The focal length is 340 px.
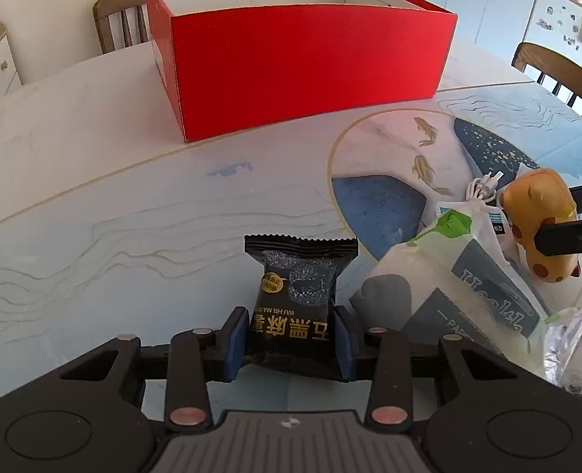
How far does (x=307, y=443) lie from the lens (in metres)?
0.053

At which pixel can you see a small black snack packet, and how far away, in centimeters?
[297, 294], 13.8 centimeters

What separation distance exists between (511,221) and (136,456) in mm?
216

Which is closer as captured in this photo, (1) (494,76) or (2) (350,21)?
(2) (350,21)

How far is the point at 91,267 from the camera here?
184 mm

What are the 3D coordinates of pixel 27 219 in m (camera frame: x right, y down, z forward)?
(-0.199, -0.012, 0.203)

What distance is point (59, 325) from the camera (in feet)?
0.518

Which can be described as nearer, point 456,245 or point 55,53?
point 456,245

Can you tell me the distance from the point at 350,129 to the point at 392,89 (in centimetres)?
7.5

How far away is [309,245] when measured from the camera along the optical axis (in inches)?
6.04

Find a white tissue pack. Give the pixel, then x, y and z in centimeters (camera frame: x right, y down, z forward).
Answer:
(467, 289), at (6.9, 2.1, 12.1)

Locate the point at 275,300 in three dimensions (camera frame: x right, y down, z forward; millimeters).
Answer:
(-6, 26, 137)

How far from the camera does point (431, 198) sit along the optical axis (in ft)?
0.784

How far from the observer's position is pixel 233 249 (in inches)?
7.87

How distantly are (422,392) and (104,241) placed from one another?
0.668ft

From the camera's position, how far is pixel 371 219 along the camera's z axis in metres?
0.222

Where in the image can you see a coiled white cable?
[482,186]

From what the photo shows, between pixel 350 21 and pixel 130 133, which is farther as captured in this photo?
pixel 130 133

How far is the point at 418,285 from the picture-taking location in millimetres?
128

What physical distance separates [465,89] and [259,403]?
0.431m
